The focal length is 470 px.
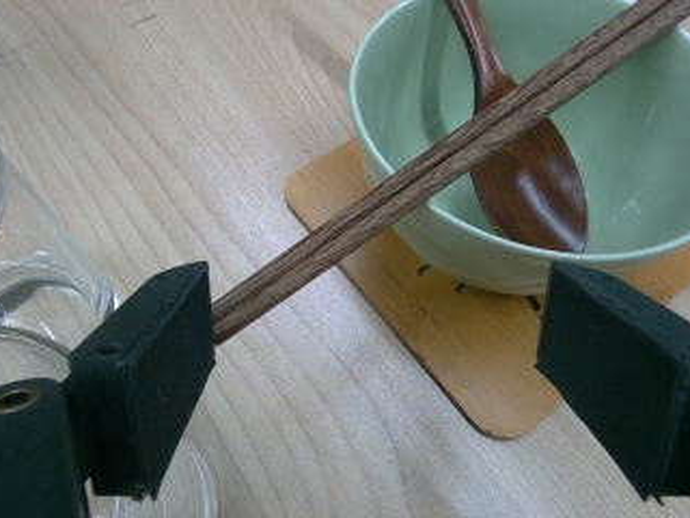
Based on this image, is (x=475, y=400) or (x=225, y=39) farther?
(x=225, y=39)

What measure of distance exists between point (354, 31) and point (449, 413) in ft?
0.693

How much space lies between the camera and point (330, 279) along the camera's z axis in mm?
191

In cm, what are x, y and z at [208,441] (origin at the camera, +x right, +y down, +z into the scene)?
(-4.8, 6.4, 16.2)

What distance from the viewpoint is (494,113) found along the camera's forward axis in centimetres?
13.4

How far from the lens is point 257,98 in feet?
0.789

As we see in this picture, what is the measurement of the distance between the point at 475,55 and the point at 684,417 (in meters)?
0.141

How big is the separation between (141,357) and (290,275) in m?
0.039

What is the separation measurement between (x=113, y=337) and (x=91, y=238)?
0.154 m

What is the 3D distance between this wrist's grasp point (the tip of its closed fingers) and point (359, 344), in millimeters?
71

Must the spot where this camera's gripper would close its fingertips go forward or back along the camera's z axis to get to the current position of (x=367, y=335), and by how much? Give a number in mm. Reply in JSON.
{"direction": "forward", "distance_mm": 68}

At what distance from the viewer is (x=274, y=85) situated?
244mm

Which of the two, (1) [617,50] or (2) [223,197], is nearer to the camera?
(1) [617,50]

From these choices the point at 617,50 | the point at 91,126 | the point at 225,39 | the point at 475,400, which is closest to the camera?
the point at 617,50

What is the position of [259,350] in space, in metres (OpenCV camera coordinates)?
(-0.032, 0.035, 0.177)

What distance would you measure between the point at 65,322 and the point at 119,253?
3.6 centimetres

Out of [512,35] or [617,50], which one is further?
[512,35]

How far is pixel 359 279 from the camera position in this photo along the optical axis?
0.188 metres

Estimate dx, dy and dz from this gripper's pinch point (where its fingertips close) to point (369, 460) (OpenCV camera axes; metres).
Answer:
(0.002, 0.062, 0.047)

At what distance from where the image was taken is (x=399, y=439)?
162 millimetres

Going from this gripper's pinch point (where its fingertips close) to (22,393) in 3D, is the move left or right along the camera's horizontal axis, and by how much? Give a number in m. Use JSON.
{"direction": "left", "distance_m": 0.051}

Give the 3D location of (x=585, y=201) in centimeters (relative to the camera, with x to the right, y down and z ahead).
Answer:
(9.1, -2.2, 17.8)

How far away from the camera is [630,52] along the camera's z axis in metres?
0.146

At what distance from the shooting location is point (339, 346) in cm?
17.8

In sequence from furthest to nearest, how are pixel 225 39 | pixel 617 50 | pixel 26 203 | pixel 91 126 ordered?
pixel 225 39, pixel 91 126, pixel 26 203, pixel 617 50

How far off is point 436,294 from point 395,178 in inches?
2.87

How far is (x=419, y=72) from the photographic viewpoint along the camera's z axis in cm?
19.1
